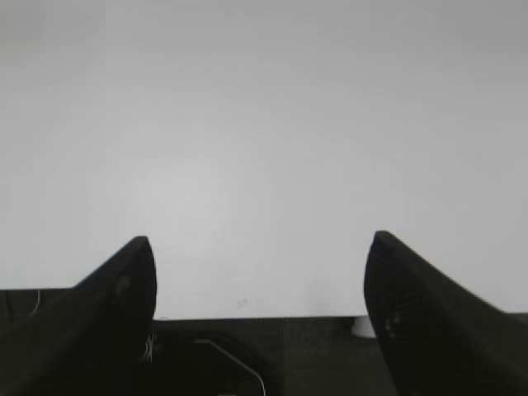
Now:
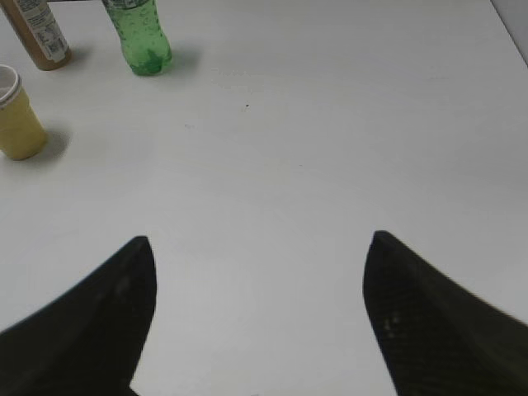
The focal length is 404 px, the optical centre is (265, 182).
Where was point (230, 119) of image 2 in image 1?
out of view
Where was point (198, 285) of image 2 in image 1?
[171, 199]
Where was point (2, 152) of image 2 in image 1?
out of view
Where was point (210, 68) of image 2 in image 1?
out of view
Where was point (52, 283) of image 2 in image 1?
[8, 205]
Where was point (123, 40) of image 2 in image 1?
out of view
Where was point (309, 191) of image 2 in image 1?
[289, 84]
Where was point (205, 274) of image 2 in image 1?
[178, 187]
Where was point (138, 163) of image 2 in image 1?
[82, 56]
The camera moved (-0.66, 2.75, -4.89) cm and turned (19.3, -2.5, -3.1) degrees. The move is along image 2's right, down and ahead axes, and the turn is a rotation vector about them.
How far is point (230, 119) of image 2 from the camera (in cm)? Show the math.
Match in image 1: out of view, so can't triangulate
Estimated depth ≈ 47.0 cm
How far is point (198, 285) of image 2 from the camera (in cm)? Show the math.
Match in image 1: (171, 199)
Lens distortion: small
Without the rotation = (171, 199) rotated by (-19.3, 2.5, 3.1) degrees = (179, 337)
Disparity in y = 337 - 285 = 52 px
Pixels from centre = 337 - 182 = 155 px
Depth = (focal length × move down - pixels from centre × move ahead) / disparity = (404 × 2.75 - 155 × (-4.89)) / 52 = (1111 - (-757.95)) / 52 = 1868.95 / 52 = 35.9 cm
